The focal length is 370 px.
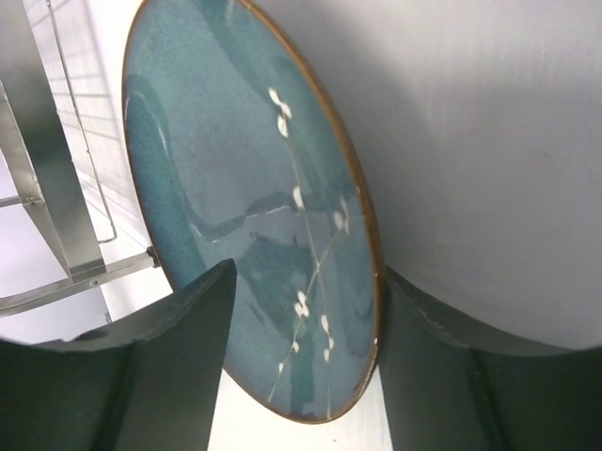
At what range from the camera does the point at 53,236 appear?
46.2cm

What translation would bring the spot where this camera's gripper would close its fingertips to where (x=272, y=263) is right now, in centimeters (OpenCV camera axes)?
(-1.4, 0.0, 4.3)

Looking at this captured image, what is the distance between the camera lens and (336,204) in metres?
0.14

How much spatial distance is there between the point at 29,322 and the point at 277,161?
81.5 centimetres

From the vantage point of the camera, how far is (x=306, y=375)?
0.594ft

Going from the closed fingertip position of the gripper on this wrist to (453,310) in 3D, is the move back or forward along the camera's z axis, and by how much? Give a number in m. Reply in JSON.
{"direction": "back", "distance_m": 0.055}

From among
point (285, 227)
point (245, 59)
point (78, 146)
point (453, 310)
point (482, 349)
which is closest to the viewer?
point (482, 349)

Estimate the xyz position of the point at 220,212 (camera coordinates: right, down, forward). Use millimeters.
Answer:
(-49, -11, 218)

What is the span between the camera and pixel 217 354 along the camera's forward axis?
0.13 m

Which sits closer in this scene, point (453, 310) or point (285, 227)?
point (453, 310)

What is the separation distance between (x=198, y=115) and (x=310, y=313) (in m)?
0.12

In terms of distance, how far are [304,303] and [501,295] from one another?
0.295ft

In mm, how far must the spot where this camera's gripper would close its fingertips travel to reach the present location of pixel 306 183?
37

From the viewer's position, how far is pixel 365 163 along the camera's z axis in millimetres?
140

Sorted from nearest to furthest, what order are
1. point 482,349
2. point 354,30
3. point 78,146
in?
point 482,349 < point 354,30 < point 78,146

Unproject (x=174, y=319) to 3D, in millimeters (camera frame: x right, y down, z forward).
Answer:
(-31, 22, 88)

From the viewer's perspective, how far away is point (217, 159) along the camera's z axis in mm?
200

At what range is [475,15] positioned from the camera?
0.323ft

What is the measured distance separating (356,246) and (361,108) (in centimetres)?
5.1

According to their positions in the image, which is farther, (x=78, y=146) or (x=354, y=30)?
(x=78, y=146)

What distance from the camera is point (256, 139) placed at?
168 mm

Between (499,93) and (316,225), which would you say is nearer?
(499,93)

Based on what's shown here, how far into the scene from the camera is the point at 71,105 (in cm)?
46.6

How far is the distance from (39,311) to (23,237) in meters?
0.16

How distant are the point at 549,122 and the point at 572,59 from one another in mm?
15

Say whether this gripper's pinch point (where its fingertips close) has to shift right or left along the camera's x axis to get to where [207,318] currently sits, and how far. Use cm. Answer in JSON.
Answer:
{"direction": "left", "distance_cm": 2.9}

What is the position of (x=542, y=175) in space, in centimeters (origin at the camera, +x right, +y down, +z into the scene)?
(6.4, -1.5, 9.7)
